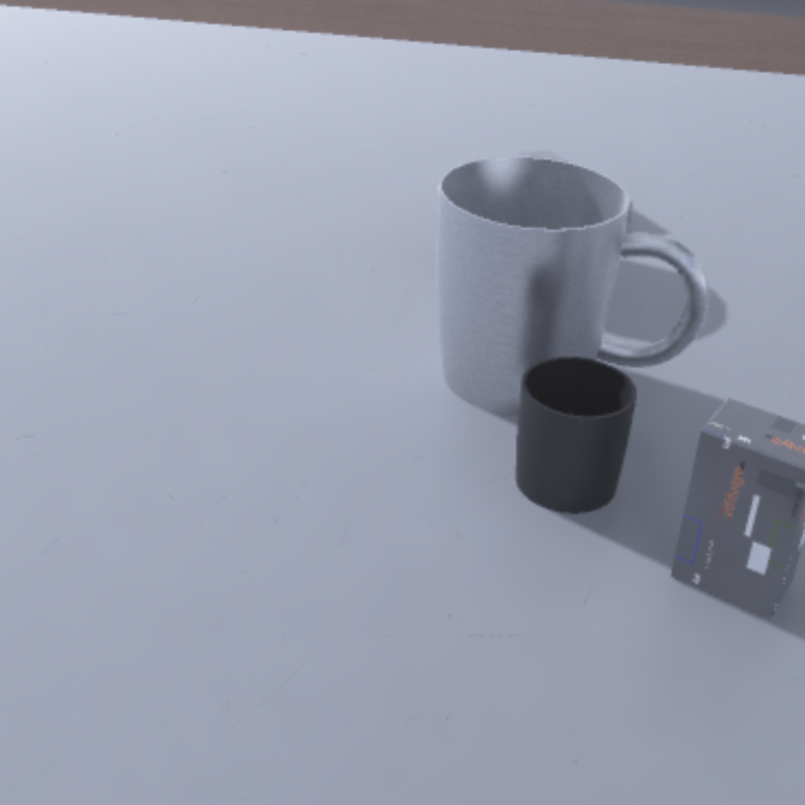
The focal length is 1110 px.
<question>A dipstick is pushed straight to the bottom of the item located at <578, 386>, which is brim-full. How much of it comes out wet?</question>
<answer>~3.8 centimetres</answer>
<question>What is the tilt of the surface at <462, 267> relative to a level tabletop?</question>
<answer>~88°</answer>
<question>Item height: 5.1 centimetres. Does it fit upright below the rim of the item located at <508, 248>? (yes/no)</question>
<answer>yes</answer>
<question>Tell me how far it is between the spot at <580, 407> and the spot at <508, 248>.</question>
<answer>~7.1 centimetres</answer>
